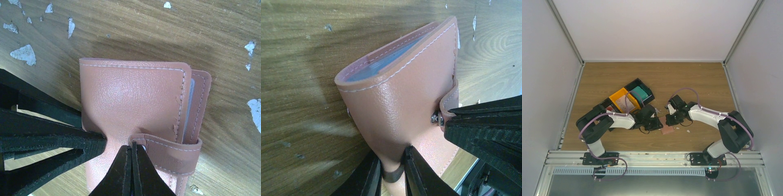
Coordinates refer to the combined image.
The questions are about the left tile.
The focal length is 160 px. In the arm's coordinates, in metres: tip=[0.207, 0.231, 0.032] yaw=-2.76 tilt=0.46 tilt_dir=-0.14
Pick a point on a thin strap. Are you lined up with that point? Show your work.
Thin strap: pixel (171, 156)
Spot straight below the gripper: (145, 136)
Offset right in the image ≈ 0.023 m
Offset up in the image ≈ 0.001 m
Image right, in the arm's axes = (cos(yaw), sin(yaw)) = (cos(-2.76), sin(-2.76)) = (-0.928, -0.372)
Image up, in the arm's axes = (-sin(yaw), cos(yaw)) = (0.372, -0.928)
Move = offset right · image right + offset up · image up = 0.023 · (-0.928, -0.372) + 0.001 · (0.372, -0.928) = (-0.021, -0.009) m
Target = tip + move = (0.207, 0.231) + (-0.021, -0.009) = (0.186, 0.222) m
Length of the move = √((-0.021)² + (-0.009)²) = 0.023 m
Lined up (within 0.02 m)? 0.023 ≥ 0.02, so no
